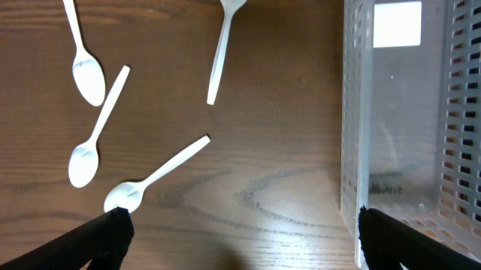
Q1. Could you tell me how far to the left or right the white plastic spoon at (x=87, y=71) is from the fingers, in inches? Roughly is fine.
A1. left 7 in

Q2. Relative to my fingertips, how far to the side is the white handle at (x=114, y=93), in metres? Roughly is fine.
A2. left 0.15 m

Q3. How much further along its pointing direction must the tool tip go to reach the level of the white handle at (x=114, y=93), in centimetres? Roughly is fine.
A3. 21 cm

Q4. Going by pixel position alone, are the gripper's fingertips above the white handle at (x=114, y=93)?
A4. no

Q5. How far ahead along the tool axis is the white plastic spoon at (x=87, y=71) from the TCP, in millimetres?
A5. 225 mm

